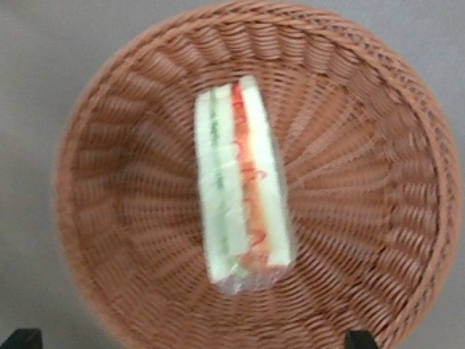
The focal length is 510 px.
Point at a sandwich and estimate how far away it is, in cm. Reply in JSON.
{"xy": [239, 191], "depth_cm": 31.6}
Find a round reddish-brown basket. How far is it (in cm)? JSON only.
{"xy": [365, 102], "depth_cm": 38.9}
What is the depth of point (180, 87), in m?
0.397
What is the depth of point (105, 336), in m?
0.453
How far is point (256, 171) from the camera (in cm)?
32.2
